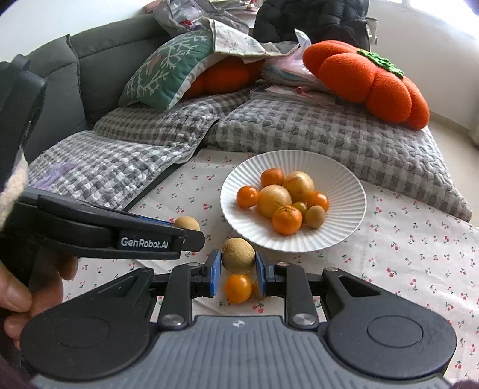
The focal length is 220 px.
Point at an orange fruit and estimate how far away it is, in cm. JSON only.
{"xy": [238, 288], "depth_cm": 23.1}
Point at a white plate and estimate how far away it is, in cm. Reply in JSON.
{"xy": [344, 185], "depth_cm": 31.4}
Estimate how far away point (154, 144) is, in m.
0.497
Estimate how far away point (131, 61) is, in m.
0.691
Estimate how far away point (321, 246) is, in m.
0.236
